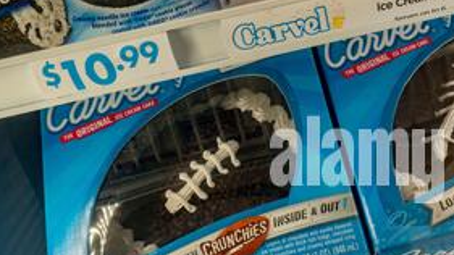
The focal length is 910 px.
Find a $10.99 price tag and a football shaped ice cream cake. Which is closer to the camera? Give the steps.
$10.99 price tag: pixel (105, 66), depth: about 62.5 cm
Football shaped ice cream cake: pixel (188, 170), depth: about 71.7 cm
Depths: 62.5 < 71.7
Closer to the camera: $10.99 price tag
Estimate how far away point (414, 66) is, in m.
0.721
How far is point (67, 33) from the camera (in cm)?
61.7
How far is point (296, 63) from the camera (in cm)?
72.8
